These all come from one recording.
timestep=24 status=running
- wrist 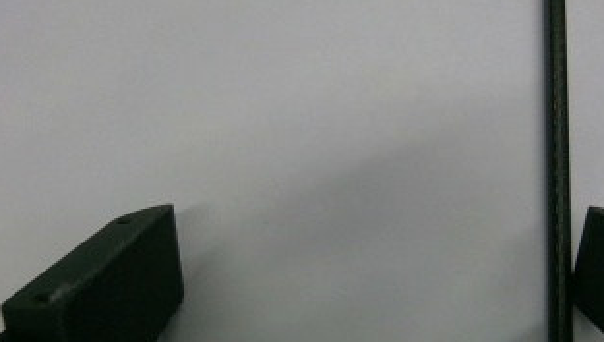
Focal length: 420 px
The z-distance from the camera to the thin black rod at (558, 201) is 0.111 meters.
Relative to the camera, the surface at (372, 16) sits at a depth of 0.133 meters.
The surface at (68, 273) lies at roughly 0.065 meters from the camera.
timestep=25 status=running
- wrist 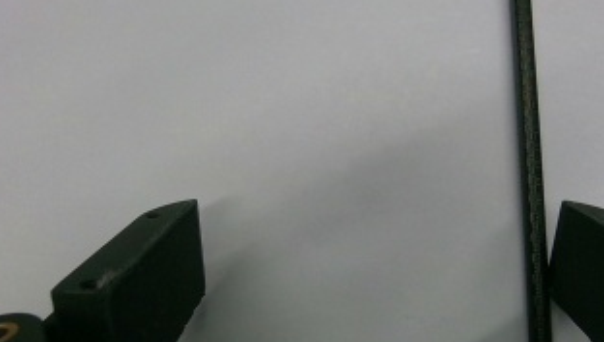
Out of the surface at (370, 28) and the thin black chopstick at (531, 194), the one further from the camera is the surface at (370, 28).
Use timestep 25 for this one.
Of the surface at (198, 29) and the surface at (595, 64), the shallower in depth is the surface at (595, 64).
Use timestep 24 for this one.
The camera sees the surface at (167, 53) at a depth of 0.138 meters.
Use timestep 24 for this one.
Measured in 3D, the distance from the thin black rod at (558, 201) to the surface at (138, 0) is 0.145 meters.
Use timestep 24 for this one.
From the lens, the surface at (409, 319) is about 0.108 meters away.
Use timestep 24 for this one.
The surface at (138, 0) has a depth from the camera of 0.145 meters.
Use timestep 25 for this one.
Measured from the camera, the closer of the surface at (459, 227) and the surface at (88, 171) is the surface at (459, 227).
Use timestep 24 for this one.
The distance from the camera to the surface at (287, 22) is 0.136 meters.
